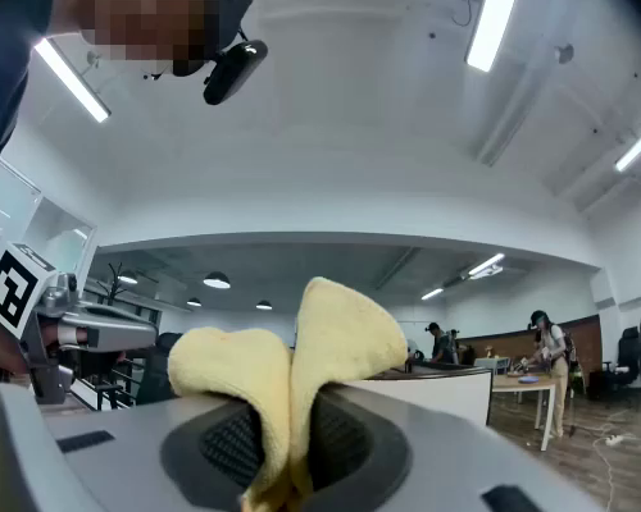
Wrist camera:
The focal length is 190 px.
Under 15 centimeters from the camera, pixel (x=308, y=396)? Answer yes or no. yes
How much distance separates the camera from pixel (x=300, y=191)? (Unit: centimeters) 181.1 centimeters
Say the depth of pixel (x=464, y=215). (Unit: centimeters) 181.2 centimeters
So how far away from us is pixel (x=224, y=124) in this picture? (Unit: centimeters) 193.8 centimeters
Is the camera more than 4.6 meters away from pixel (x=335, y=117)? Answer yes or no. no
